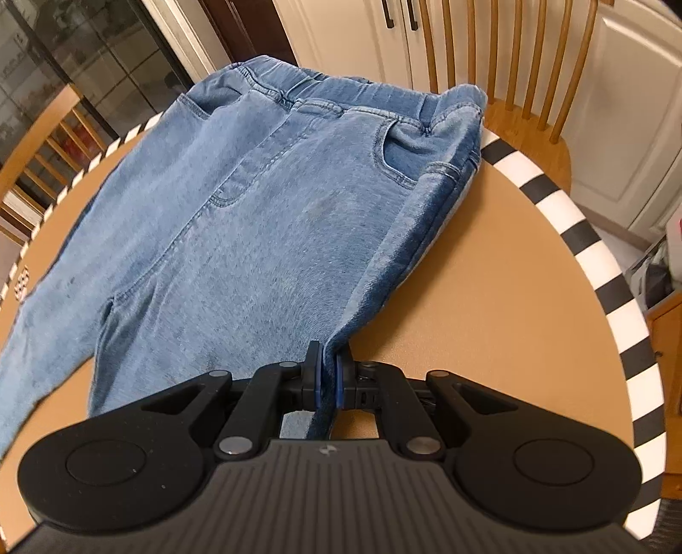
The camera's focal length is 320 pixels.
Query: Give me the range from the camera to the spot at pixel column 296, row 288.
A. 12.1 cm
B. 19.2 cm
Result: B
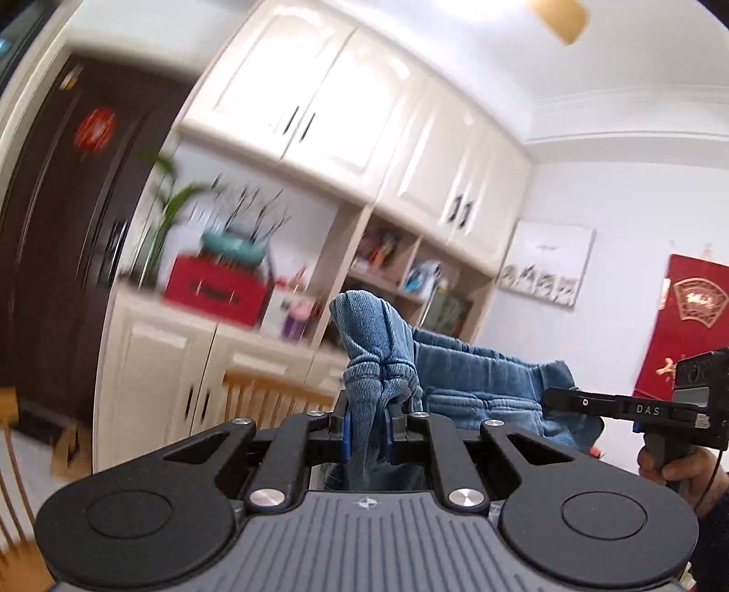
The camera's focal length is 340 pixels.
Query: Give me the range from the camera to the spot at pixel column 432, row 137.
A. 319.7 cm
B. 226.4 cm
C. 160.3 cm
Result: C
